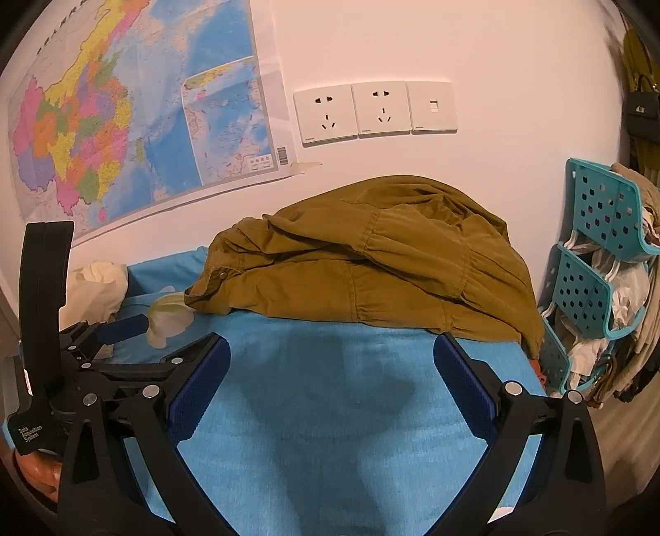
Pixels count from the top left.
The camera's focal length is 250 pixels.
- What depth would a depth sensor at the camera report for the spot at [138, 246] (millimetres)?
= 418
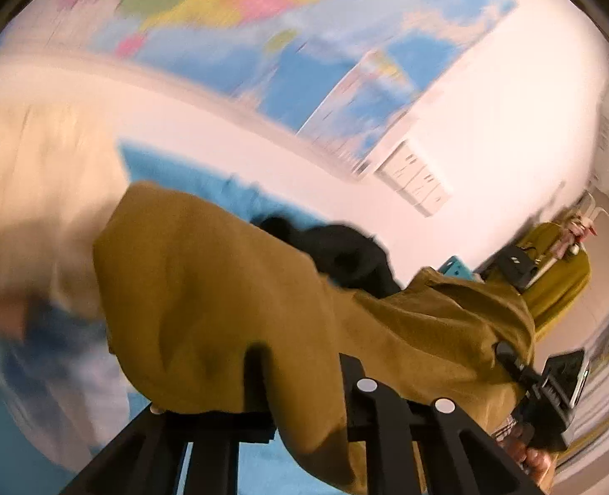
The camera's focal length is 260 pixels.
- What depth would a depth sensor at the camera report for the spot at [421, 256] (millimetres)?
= 749
